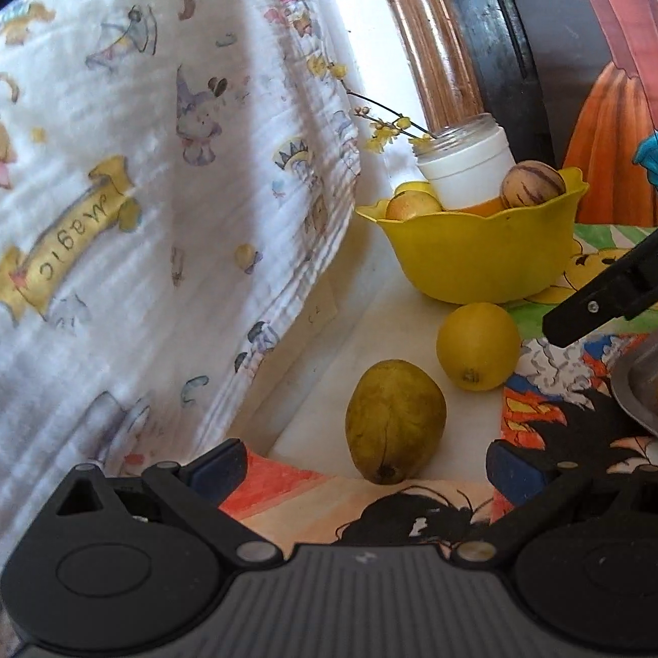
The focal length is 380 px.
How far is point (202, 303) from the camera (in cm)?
17.0
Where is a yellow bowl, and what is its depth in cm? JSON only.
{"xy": [480, 253], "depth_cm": 26.3}
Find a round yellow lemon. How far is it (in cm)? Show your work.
Pixel: (479, 345)
Opposite edges: (459, 307), (499, 386)
Apparent size = sqrt((499 - 459)^2 + (386 - 307)^2) = 89 px
Physical size: about 5.5 cm
Depth = focal length * physical size / apparent size = 380 * 5.5 / 89 = 23.5 cm
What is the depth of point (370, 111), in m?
0.310
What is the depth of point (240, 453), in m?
0.124
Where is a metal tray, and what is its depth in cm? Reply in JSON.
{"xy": [646, 395], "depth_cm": 17.8}
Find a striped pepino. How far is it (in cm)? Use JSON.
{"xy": [533, 183], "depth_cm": 22.9}
